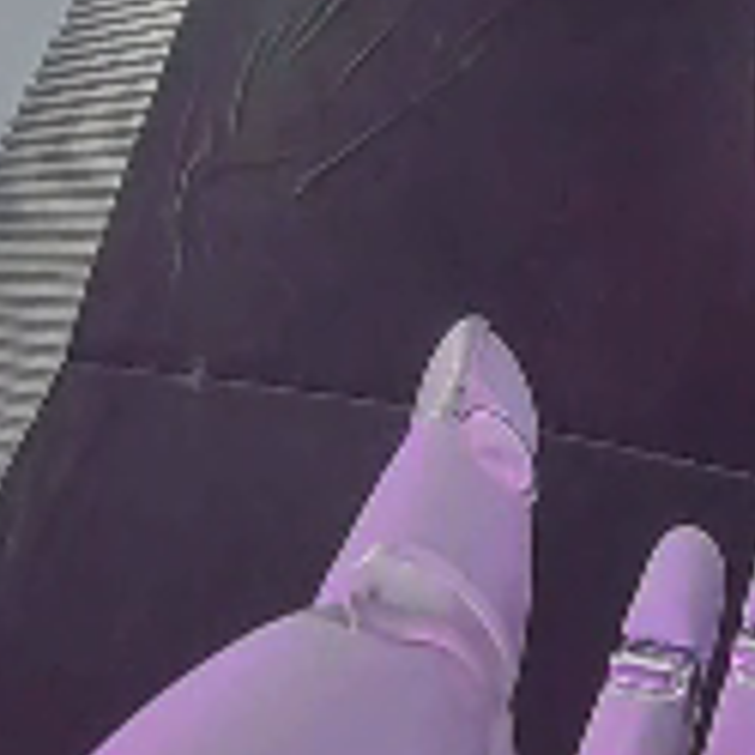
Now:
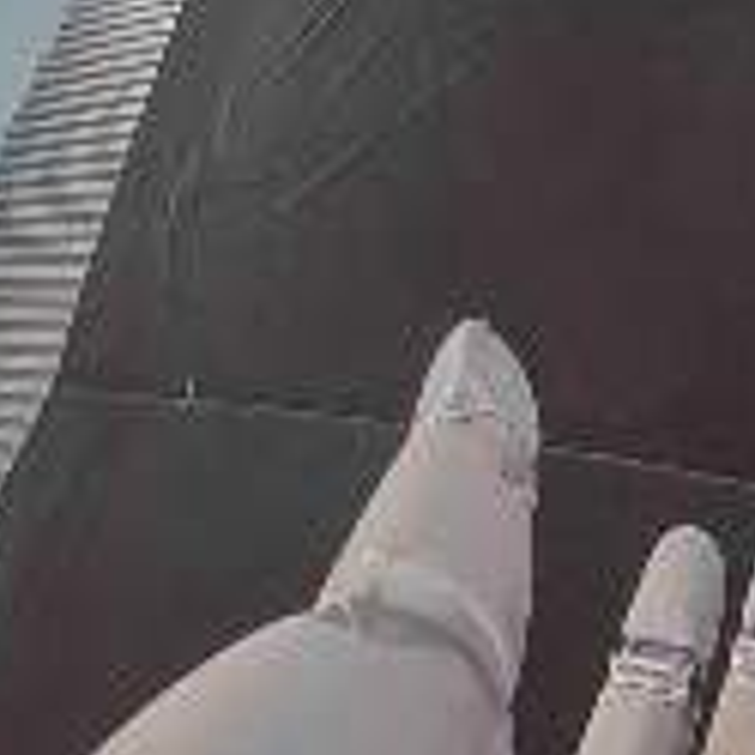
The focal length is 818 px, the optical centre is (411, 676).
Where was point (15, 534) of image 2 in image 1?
[25, 507]
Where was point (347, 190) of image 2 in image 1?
[357, 175]
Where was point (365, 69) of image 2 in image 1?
[377, 55]
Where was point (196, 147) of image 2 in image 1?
[208, 128]
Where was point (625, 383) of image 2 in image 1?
[628, 375]
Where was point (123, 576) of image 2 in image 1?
[132, 552]
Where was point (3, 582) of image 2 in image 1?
[12, 555]
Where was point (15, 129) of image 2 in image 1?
[27, 104]
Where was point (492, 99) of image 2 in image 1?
[502, 89]
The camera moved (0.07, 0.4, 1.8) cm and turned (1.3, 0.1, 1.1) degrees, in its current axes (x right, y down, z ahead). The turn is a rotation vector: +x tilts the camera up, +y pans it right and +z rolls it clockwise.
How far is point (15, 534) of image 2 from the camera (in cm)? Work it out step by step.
Same point in image 1: (25, 507)
Lens distortion: too large to triangulate
Depth ≈ 101.1 cm
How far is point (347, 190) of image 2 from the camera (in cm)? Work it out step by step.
Same point in image 1: (357, 175)
Lens distortion: too large to triangulate
Depth ≈ 93.7 cm
